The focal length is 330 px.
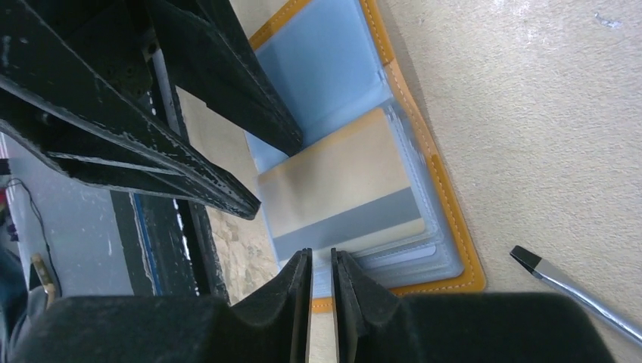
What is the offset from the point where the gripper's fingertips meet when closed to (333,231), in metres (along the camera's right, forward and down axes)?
(0.005, 0.006, -0.005)

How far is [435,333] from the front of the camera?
0.034 m

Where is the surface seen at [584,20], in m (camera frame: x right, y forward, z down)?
(0.082, 0.104, -0.053)

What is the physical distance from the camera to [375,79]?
0.453 feet

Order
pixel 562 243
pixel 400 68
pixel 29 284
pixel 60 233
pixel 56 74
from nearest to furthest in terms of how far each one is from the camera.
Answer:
pixel 56 74 → pixel 562 243 → pixel 400 68 → pixel 60 233 → pixel 29 284

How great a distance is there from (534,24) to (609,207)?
66 mm

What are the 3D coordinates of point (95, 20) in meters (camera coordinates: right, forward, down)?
(-0.083, 0.117, -0.059)

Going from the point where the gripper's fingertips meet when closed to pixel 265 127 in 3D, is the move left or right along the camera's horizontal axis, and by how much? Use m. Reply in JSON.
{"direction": "left", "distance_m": 0.027}

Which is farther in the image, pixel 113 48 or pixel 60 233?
pixel 60 233

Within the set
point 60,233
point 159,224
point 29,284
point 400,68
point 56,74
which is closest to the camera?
point 56,74

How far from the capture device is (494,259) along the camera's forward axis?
129 mm

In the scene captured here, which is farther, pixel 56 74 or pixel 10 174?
pixel 10 174

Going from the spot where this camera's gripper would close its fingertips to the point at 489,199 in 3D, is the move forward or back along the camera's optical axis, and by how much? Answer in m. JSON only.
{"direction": "back", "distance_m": 0.021}

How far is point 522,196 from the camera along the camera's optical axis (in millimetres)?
121

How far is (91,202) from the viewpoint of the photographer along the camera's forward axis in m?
0.360

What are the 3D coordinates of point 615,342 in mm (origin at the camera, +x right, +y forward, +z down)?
(28, 31, 15)

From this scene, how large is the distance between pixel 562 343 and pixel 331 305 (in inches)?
6.09

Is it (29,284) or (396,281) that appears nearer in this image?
(396,281)

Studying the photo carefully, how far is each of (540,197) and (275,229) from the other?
12.3 cm

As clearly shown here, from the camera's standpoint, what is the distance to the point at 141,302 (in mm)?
35

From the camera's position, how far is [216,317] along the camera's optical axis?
0.040 metres

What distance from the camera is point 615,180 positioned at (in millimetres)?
105

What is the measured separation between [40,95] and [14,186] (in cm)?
66.5

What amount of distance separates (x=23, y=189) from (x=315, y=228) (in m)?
0.617

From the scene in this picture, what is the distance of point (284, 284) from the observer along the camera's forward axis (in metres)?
0.098

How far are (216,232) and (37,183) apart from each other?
1.398 ft

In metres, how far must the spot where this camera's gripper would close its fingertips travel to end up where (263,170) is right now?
0.060
